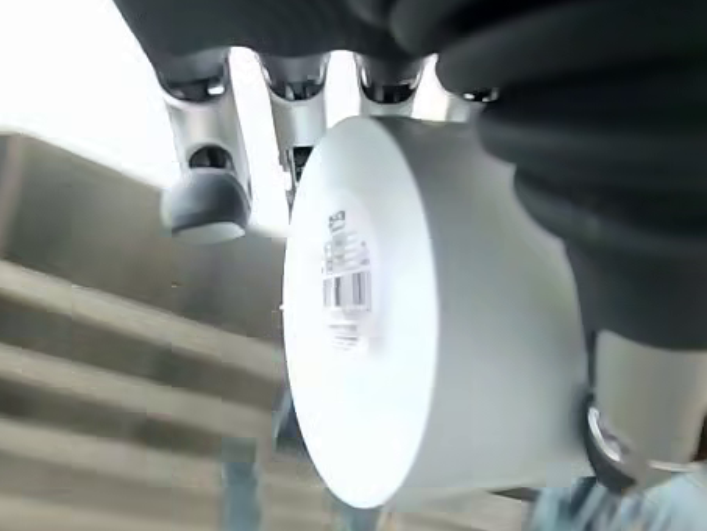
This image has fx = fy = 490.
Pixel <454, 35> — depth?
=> 6.3 cm from the camera.
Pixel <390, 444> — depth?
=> 9.2 cm from the camera.
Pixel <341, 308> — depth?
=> 10.8 cm from the camera.
